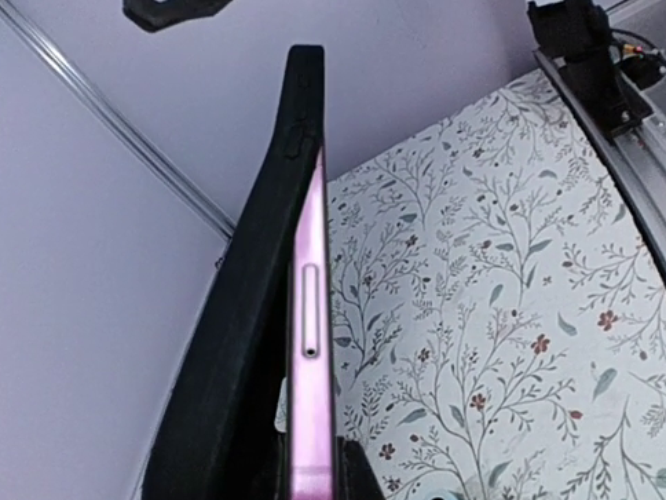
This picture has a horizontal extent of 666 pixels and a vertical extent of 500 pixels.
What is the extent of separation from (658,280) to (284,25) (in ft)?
2.183

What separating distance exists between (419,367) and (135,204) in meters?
0.659

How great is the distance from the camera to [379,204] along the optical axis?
0.704 metres

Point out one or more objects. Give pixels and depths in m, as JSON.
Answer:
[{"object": "black case", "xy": [240, 353], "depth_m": 0.072}]

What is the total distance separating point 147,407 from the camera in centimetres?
71.3

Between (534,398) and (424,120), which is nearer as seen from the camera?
(534,398)

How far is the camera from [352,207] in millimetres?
750

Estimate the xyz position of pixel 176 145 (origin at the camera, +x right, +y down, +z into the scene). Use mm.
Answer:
(-323, -215, 917)

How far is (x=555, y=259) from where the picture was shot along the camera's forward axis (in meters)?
0.426

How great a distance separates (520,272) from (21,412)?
663mm

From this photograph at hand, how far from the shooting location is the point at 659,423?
265 millimetres

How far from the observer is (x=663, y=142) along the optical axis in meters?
0.408

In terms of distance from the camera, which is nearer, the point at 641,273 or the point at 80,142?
the point at 641,273

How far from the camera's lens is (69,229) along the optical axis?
2.352ft

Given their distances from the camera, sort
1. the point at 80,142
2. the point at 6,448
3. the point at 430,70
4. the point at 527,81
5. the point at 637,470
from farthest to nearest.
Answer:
the point at 80,142, the point at 430,70, the point at 527,81, the point at 6,448, the point at 637,470

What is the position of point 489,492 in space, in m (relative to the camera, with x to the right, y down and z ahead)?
(0.122, 0.189, 0.320)

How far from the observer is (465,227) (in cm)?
54.6

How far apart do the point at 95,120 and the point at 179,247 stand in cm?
31.7
